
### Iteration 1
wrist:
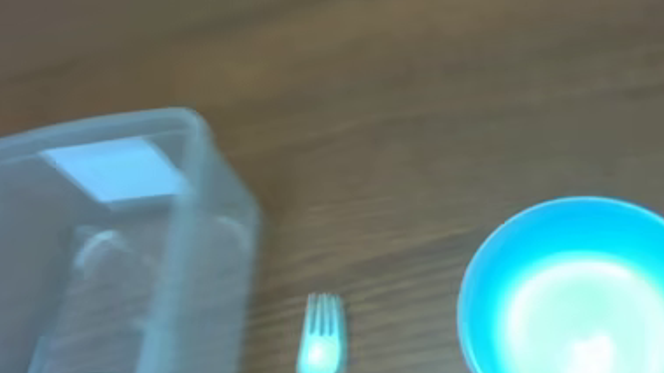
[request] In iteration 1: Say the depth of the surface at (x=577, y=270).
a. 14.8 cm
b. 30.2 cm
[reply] b

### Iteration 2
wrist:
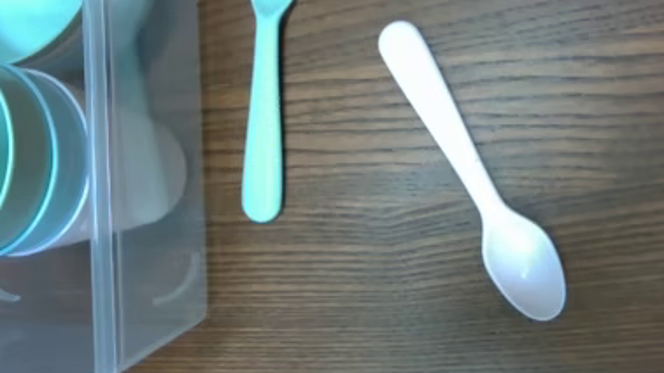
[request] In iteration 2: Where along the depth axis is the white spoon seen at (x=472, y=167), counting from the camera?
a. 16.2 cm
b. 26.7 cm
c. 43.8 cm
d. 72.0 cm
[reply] b
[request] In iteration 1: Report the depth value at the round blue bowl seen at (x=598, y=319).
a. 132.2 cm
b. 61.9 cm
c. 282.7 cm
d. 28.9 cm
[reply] d
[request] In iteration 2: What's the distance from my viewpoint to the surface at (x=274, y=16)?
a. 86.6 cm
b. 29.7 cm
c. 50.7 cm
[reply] b
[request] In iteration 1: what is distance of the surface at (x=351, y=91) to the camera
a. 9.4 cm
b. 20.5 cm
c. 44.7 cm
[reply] c
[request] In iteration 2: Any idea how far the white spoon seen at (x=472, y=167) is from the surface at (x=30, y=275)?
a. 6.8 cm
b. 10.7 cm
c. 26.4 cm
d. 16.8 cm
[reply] c
